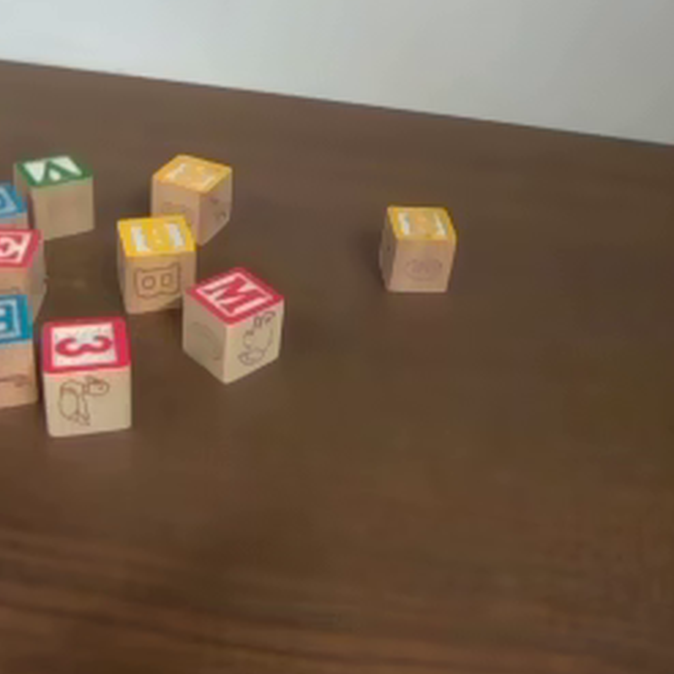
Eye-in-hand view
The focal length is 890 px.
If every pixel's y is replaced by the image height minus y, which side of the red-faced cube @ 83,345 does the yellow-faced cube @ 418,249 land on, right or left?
right
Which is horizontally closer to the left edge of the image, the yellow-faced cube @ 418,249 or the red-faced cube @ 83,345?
the red-faced cube
